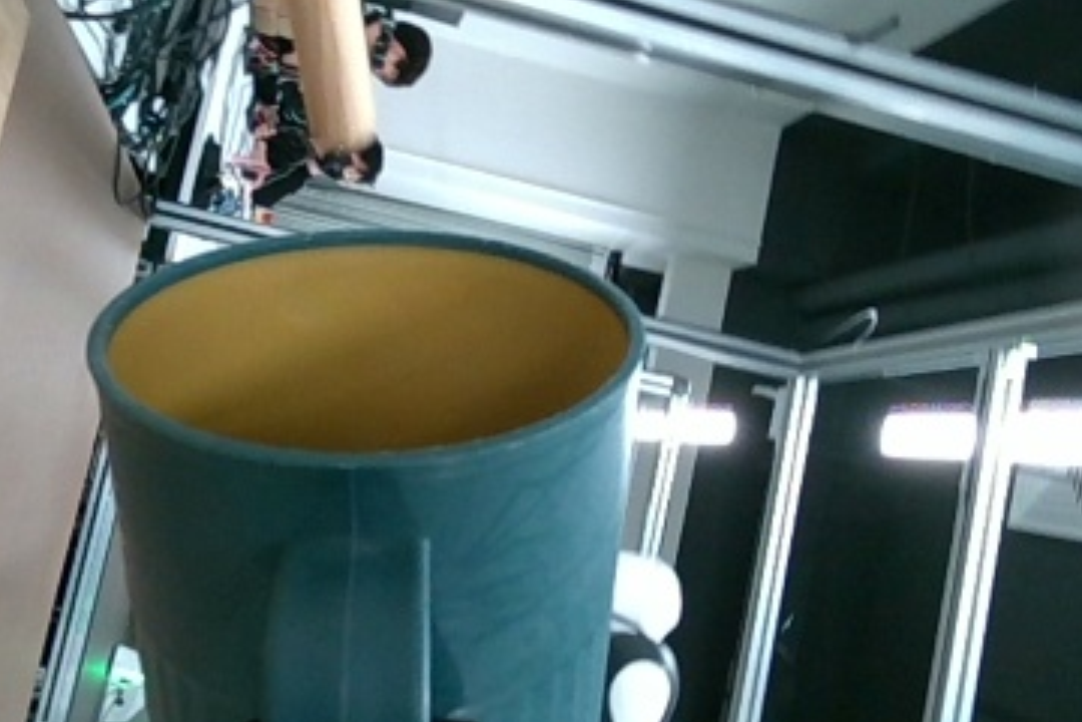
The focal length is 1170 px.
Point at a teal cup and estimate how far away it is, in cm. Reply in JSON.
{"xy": [440, 500], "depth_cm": 13.3}
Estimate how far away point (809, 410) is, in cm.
205.5
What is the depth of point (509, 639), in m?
0.14
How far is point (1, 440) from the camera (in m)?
1.23
